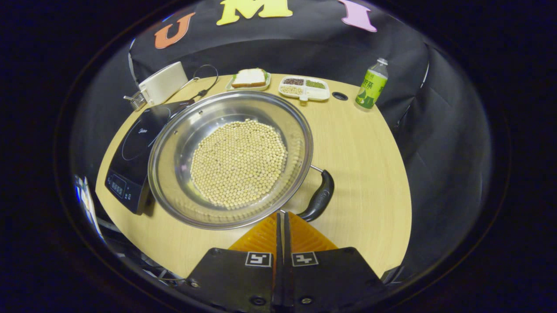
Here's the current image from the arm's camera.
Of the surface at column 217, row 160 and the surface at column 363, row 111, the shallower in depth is the surface at column 217, row 160.
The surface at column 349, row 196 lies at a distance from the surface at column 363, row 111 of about 0.31m.
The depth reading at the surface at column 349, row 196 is 0.22m.
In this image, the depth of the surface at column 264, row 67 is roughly 0.56m.
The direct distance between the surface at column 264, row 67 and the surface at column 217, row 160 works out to 0.60m.
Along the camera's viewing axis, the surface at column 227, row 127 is 0.27m out.
